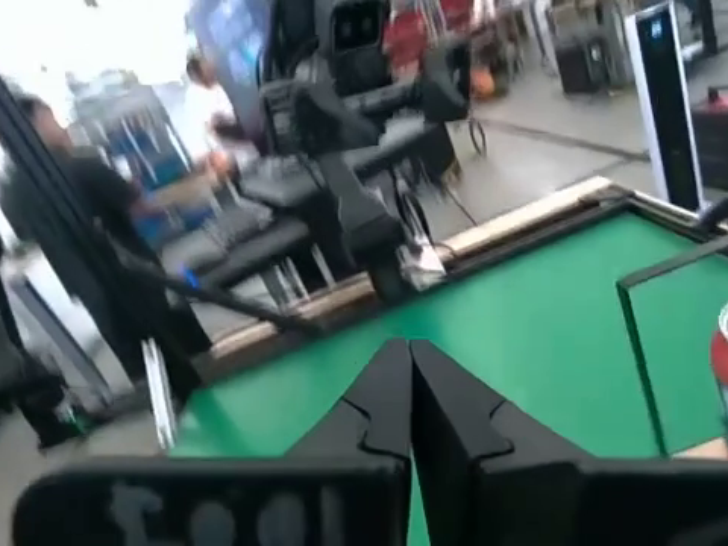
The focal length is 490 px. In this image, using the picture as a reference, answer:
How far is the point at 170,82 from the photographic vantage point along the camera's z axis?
3.753 metres

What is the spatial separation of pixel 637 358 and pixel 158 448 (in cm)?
62.8

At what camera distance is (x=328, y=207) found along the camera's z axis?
1190 mm

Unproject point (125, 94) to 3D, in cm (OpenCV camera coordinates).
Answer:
(-180.5, -134.5, 368.3)

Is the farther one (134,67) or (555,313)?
(134,67)

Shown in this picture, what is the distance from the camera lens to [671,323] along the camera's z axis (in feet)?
1.613

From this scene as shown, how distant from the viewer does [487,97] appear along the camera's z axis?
4.915 metres

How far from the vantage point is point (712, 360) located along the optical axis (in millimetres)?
244

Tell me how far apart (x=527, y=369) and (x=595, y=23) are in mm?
4638

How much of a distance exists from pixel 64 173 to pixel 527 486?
0.738 metres

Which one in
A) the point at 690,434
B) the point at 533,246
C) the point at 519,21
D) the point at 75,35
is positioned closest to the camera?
the point at 690,434

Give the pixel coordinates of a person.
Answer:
(126,202)

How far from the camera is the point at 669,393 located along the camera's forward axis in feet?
1.366

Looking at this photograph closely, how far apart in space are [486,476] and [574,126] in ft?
13.598

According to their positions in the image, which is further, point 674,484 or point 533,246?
point 533,246

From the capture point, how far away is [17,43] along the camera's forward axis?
3424mm

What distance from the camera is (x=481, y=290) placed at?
28.07 inches

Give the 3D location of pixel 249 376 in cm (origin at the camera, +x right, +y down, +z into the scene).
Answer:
(-18.0, 16.3, 77.0)
